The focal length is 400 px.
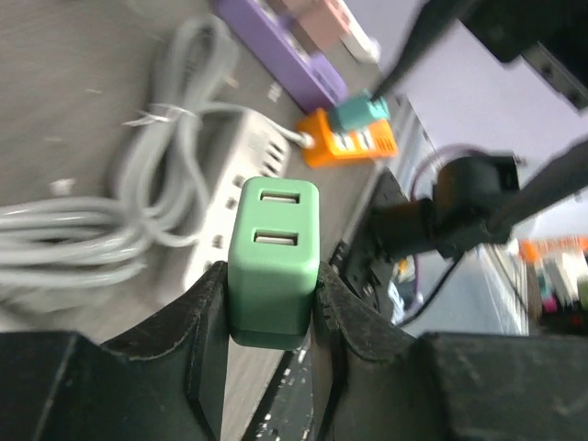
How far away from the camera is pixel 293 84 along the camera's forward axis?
0.40m

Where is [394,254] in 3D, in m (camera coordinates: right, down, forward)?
(0.109, 0.038, 0.440)

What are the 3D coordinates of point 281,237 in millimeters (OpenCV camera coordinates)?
(-4, 5, 116)

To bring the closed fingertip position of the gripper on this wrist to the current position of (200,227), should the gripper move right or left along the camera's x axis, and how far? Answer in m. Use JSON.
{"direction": "left", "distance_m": 0.046}

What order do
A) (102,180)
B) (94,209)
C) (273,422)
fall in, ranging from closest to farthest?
(94,209)
(102,180)
(273,422)

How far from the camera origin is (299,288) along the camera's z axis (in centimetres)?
11.2

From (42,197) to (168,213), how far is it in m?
0.07

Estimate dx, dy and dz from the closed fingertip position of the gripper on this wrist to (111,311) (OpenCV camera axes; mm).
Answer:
(-90, 32, 64)

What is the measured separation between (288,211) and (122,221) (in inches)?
5.08

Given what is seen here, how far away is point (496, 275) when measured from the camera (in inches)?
31.41

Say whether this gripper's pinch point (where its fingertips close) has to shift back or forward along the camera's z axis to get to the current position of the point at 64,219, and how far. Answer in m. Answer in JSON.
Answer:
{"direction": "forward", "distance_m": 0.043}

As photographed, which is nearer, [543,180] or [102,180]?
[543,180]

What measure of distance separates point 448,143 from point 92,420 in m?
0.74

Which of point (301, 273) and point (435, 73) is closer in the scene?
point (301, 273)

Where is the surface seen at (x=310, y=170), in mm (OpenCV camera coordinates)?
(16, -50, 400)

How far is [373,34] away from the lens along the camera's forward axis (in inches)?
24.21

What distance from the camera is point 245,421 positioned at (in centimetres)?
26.3

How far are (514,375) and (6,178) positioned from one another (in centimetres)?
22.8

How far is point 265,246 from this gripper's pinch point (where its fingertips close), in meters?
0.04

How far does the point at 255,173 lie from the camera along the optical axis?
0.29m

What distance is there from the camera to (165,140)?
0.25 meters

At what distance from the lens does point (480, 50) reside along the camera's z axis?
587 millimetres

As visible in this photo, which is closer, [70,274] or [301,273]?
[301,273]

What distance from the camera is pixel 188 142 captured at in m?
0.25

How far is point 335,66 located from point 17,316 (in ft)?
1.45

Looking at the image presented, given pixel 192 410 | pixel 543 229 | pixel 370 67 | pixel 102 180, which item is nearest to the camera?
pixel 192 410
